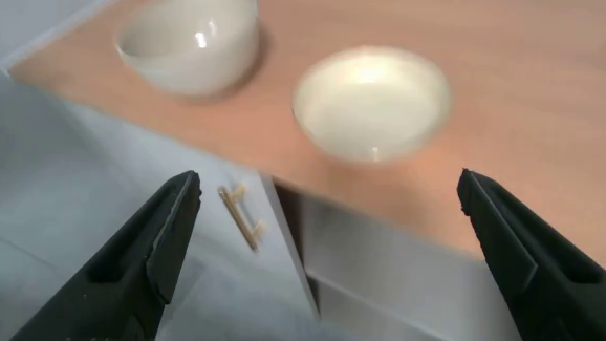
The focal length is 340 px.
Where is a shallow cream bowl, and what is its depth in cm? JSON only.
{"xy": [371, 100], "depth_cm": 36.6}
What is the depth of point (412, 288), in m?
0.585
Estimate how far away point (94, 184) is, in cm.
71.4
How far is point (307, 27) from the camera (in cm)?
46.9
